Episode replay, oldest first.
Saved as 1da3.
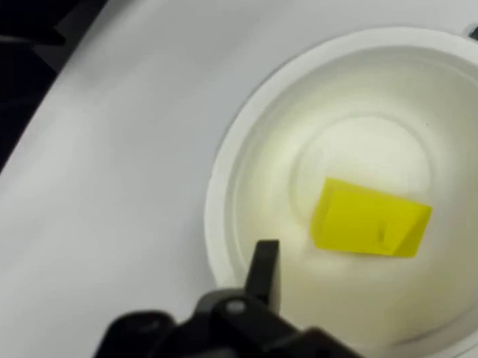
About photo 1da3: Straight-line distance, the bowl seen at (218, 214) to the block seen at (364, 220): 7.9 centimeters.
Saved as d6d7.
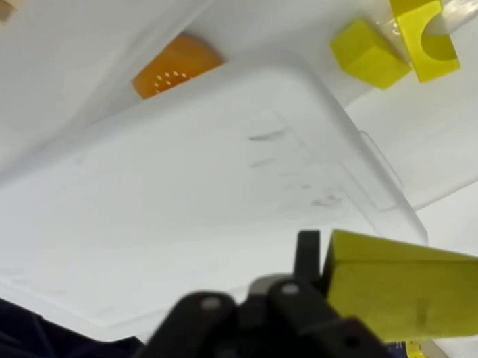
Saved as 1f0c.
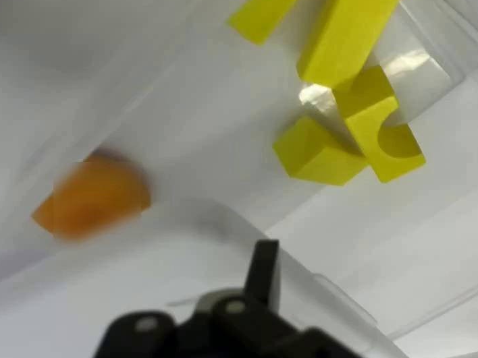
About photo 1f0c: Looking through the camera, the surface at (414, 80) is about 28.7 centimeters away.
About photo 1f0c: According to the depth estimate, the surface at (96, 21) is 26.2 centimeters from the camera.
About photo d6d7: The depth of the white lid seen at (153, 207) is 32.2 centimeters.
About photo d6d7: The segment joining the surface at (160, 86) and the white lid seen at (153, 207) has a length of 10.2 centimeters.
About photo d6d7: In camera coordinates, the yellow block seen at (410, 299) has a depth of 15.3 centimeters.
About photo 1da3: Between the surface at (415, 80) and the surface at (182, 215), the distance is 13.1 centimeters.
